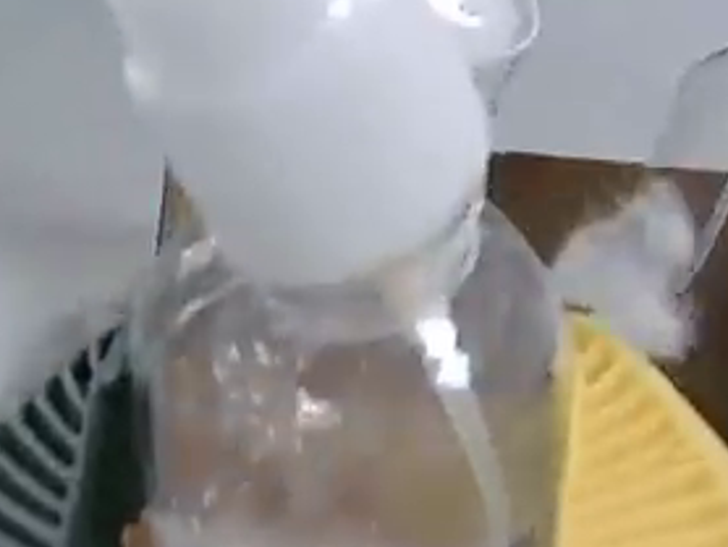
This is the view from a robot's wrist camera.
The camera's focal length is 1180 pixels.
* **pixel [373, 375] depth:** 10.5 centimeters
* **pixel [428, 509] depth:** 10.8 centimeters
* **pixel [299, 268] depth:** 9.7 centimeters
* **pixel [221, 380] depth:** 11.0 centimeters
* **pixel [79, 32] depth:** 41.0 centimeters
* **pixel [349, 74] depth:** 8.9 centimeters
